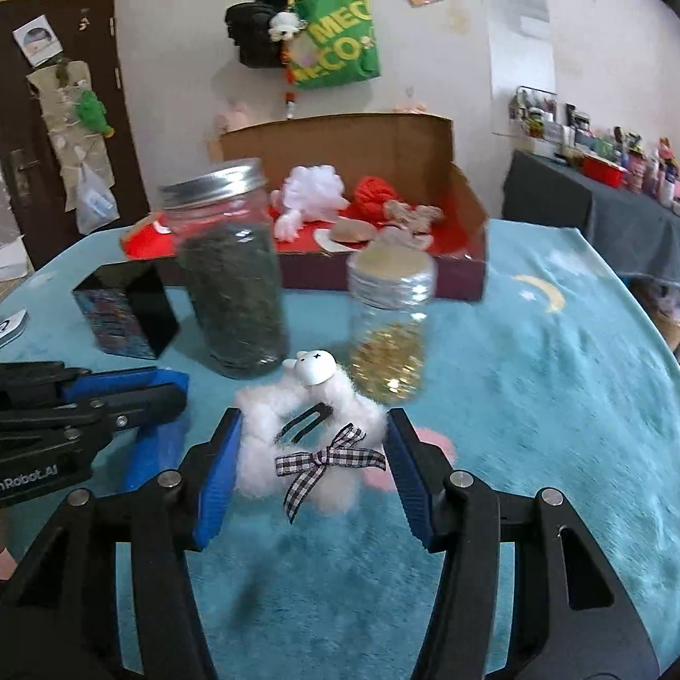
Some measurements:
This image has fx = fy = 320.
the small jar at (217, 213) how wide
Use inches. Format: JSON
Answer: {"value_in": 2.1}
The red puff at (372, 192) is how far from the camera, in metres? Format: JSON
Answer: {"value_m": 0.381}
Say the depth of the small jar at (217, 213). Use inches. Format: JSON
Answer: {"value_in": 5.6}
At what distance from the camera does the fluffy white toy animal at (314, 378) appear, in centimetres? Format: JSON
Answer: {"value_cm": 11.9}
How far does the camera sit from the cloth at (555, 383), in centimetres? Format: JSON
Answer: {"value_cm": 16.4}
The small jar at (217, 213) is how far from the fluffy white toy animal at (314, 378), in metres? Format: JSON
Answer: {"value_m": 0.090}
